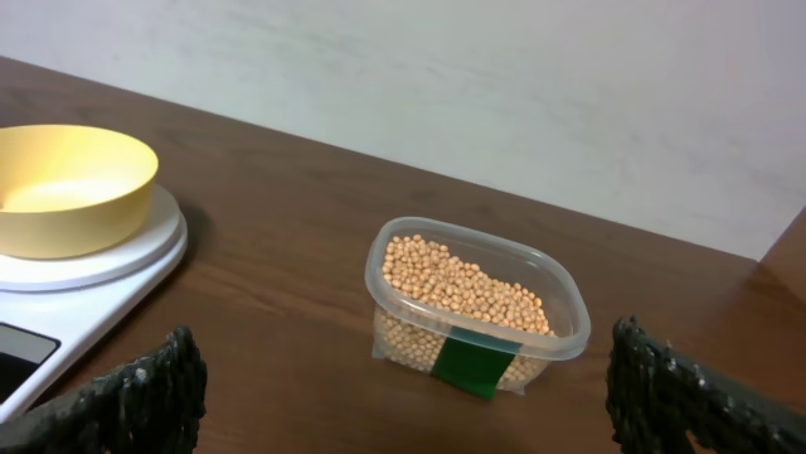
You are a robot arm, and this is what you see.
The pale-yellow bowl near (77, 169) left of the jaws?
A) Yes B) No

A)

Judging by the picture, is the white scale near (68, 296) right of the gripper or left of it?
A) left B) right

A)

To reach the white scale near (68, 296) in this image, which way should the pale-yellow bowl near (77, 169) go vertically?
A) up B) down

B)

